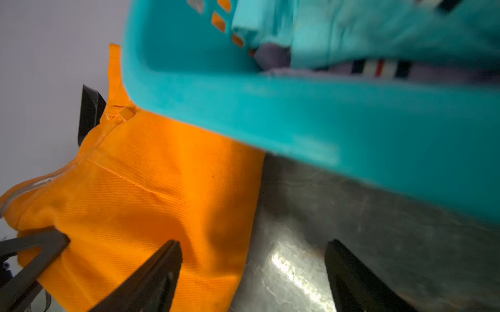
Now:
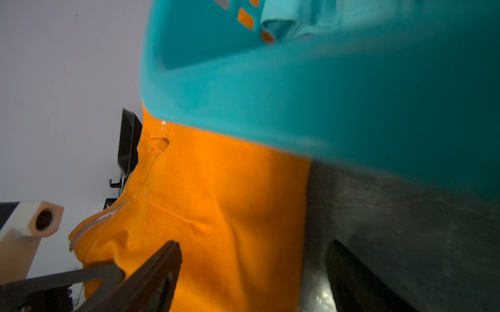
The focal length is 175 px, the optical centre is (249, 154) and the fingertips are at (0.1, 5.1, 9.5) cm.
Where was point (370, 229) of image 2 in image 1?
[314, 201]
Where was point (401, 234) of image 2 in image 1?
[334, 205]
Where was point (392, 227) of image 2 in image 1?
[328, 200]
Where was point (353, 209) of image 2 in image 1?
[302, 187]
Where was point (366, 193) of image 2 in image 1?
[312, 174]
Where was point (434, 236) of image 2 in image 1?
[354, 205]
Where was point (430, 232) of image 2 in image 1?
[352, 202]
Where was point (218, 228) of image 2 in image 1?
[183, 199]
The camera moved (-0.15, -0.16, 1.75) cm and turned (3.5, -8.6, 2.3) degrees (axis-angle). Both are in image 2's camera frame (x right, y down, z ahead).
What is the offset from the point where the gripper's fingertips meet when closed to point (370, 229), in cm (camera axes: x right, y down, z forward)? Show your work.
Match in image 1: (314, 201)
Lens distortion: small
Without the rotation = (314, 201) rotated by (-3.5, 8.6, -2.3) degrees = (350, 213)
Shift in x = 350 - 370 = -20 px
Pixels from centre = 350 - 249 = 101 px
Depth = (focal length × move right - pixels from centre × move ahead) / shift = (175 × (-0.15) - 101 × 1.75) / (-20) = (-26.25 - 176.75) / (-20) = -203 / (-20) = 10.2 cm
Right of the camera ≈ 7.1 cm
Down from the camera ≈ 4.1 cm
Offset = (right, down, depth) - fingertips = (7.1, 4.1, 10.2) - (0.1, 5.1, 9.5) = (7.0, -1.0, 0.7) cm
Between the fingers? no
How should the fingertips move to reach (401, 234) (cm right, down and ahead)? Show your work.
Match in image 1: (334, 205)
Lens distortion: small
Without the rotation = (334, 205) rotated by (-3.5, 8.6, -2.3) degrees = (374, 218)
Shift in x = 374 - 401 = -27 px
Pixels from centre = 374 - 249 = 125 px
Depth = (focal length × move right - pixels from centre × move ahead) / shift = (175 × (-0.15) - 125 × 1.75) / (-27) = (-26.25 - 218.75) / (-27) = -245 / (-27) = 9.1 cm
Right of the camera ≈ 7.9 cm
Down from the camera ≈ 3.9 cm
Offset = (right, down, depth) - fingertips = (7.9, 3.9, 9.1) - (0.1, 5.1, 9.5) = (7.8, -1.2, -0.4) cm
Between the fingers? no
